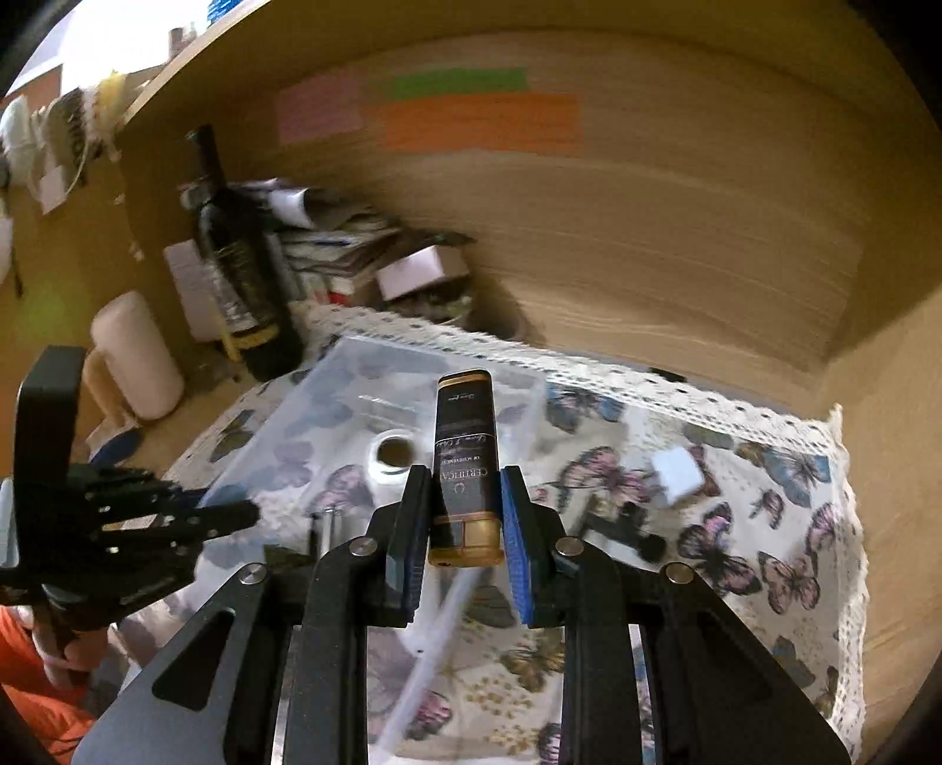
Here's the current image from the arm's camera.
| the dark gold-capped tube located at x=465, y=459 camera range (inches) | 5 |
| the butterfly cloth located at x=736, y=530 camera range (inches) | 8 |
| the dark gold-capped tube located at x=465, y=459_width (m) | 0.02 |
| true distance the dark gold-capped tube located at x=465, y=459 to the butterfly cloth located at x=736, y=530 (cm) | 24 |
